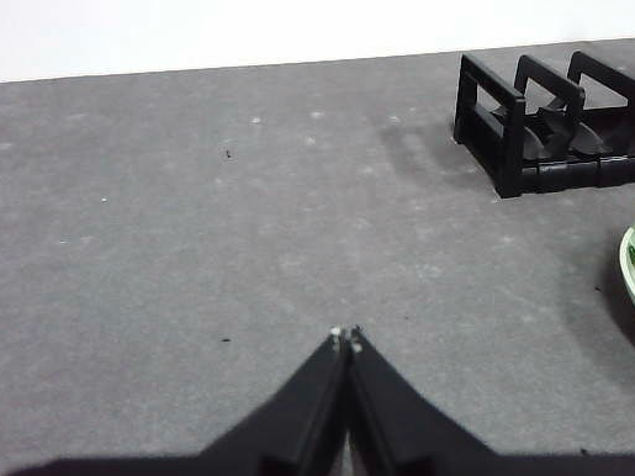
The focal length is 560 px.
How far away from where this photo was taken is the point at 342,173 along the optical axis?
18.58 inches

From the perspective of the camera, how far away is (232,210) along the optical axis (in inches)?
16.77

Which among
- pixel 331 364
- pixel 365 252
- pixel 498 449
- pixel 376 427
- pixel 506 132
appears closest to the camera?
pixel 376 427

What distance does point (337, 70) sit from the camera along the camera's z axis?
2.336 ft

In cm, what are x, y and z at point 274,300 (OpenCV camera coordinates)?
(-2.6, 3.7, 33.5)

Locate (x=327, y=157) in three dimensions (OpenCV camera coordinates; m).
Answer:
(0.009, -0.072, 0.499)

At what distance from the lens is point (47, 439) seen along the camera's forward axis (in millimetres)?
262

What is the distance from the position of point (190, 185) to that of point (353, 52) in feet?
1.286

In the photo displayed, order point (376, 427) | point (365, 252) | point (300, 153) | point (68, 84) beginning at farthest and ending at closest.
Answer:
point (68, 84)
point (300, 153)
point (365, 252)
point (376, 427)

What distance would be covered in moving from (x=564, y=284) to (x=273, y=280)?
0.178 meters

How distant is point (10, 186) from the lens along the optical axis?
0.473 m

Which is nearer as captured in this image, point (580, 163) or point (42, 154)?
point (580, 163)

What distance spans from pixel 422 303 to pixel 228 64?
1.720ft

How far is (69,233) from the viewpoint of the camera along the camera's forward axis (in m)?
0.407

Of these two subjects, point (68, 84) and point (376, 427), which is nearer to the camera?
point (376, 427)

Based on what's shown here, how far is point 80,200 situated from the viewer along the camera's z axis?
449mm

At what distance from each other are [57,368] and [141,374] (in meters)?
0.045

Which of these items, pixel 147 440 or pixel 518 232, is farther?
pixel 518 232

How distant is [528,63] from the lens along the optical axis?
18.65 inches

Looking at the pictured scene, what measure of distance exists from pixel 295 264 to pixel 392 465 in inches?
11.42

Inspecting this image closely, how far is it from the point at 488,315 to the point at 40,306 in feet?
0.860

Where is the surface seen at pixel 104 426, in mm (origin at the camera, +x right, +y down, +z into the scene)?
(-98, 87, 266)

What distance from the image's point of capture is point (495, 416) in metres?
0.258
